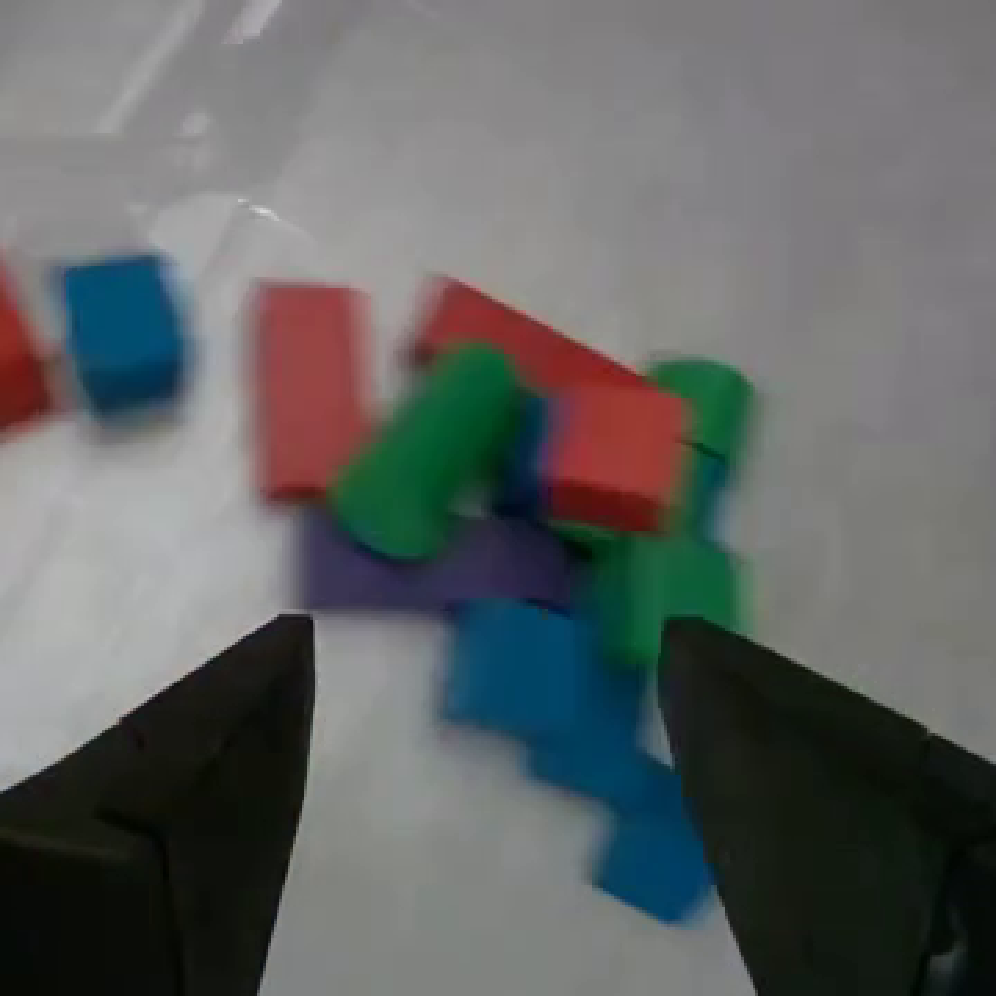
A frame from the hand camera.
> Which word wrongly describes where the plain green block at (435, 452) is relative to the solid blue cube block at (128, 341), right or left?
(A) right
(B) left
(B) left
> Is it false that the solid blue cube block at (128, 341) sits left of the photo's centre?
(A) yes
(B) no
(B) no
